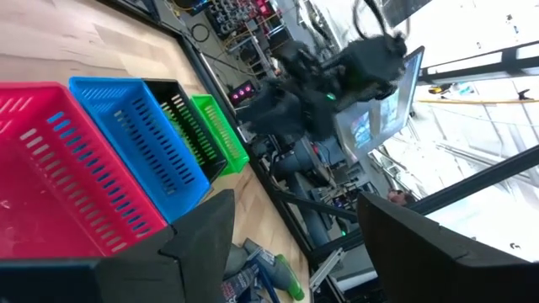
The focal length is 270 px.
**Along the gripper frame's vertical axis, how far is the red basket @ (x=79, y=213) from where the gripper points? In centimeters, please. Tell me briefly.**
You need 5.9 centimetres down.

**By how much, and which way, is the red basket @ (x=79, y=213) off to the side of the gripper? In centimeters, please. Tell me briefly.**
It's 15.9 centimetres to the left.

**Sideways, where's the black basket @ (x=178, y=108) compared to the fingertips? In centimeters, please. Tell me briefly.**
15.1 centimetres to the left or so.

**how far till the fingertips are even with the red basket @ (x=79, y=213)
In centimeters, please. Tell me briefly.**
Approx. 8.3 centimetres.

